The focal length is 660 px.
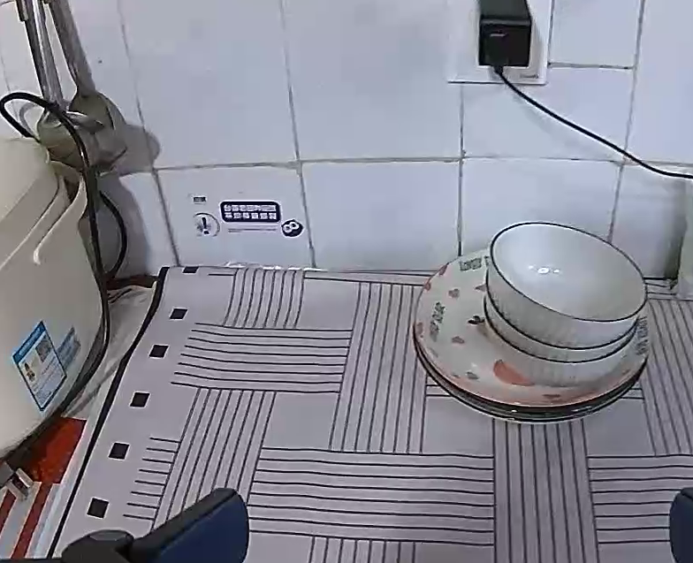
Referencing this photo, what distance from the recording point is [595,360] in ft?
1.59

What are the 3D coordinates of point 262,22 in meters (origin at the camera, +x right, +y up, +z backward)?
(-0.069, 0.200, -0.487)

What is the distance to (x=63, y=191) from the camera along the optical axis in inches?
19.70

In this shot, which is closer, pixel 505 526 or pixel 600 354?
pixel 505 526

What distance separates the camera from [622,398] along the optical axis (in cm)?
48.9

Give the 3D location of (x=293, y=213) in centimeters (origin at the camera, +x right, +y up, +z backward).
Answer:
(-4.9, 6.1, -59.9)

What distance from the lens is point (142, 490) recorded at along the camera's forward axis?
18.04 inches

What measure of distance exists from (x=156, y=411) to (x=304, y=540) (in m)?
0.17

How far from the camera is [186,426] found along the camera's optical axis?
0.50m

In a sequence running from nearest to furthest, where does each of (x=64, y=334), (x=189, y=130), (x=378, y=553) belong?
(x=378, y=553) → (x=64, y=334) → (x=189, y=130)

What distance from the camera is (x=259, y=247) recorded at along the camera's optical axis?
623 millimetres

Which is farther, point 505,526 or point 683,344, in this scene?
point 683,344

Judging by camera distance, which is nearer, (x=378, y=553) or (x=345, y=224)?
(x=378, y=553)

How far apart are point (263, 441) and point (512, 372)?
0.644 ft

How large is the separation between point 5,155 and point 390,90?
0.32 m

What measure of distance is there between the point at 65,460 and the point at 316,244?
0.963 ft

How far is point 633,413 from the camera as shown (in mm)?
476

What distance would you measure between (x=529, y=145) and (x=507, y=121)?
0.03m

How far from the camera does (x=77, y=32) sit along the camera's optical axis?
49.5cm

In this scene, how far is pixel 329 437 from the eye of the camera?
48.7 cm

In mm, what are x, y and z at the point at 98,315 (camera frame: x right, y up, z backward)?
(-210, -24, -535)

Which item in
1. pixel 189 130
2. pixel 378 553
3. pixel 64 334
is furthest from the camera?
pixel 189 130

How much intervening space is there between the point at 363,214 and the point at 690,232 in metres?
0.30
